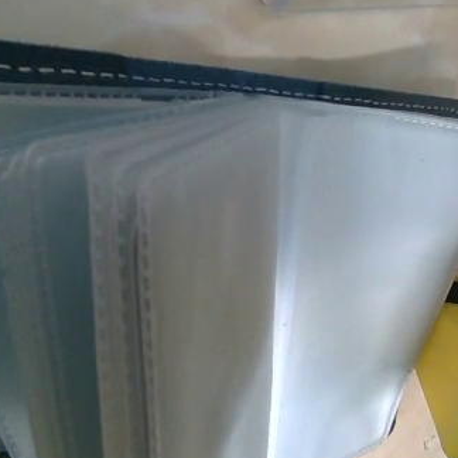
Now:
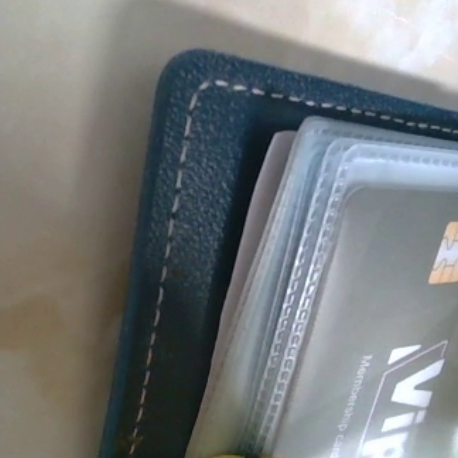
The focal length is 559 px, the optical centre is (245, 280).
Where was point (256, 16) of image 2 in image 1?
out of view
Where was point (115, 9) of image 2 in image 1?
out of view
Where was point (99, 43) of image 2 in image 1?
out of view
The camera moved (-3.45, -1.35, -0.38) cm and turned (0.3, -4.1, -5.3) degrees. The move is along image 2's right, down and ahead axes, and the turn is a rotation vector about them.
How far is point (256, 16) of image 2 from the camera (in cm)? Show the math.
Match in image 1: out of view, so can't triangulate
Estimated depth ~ 7.1 cm
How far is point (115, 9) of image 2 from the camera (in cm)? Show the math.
Match in image 1: out of view, so can't triangulate
Estimated depth ~ 6.2 cm
